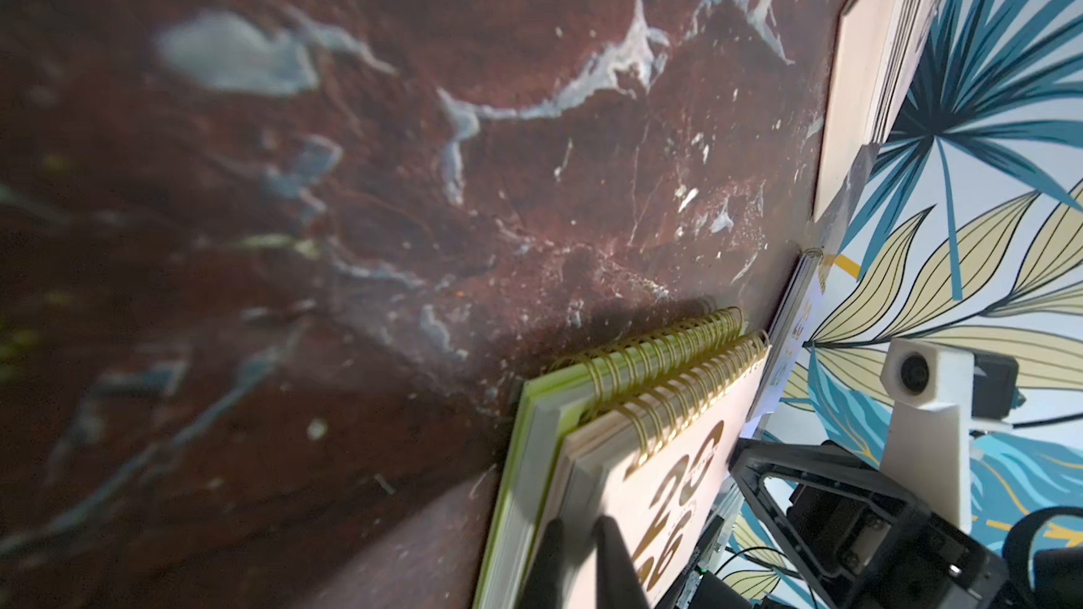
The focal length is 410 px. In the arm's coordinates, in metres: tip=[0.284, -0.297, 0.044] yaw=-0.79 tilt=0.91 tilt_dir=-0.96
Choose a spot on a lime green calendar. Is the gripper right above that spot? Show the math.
Lime green calendar: at (515, 507)
Spot straight below the gripper: (538, 497)
Offset right in the image: about -0.005 m
Offset up in the image: about -0.001 m
Image right, in the arm's axes = (cos(yaw), sin(yaw)) = (cos(-0.79), sin(-0.79)) = (0.704, -0.710)
Image up, in the arm's axes = (-sin(yaw), cos(yaw)) = (0.710, 0.704)
Move = offset right * image right + offset up * image up = -0.005 * (0.704, -0.710) + (-0.001) * (0.710, 0.704) = (-0.004, 0.003) m
Target = tip + move = (0.284, -0.297) + (-0.004, 0.003) = (0.280, -0.294) m
Length of the move = sqrt((-0.004)^2 + 0.003^2) = 0.005 m
Lined up (within 0.02 m)? 0.005 < 0.02, so yes
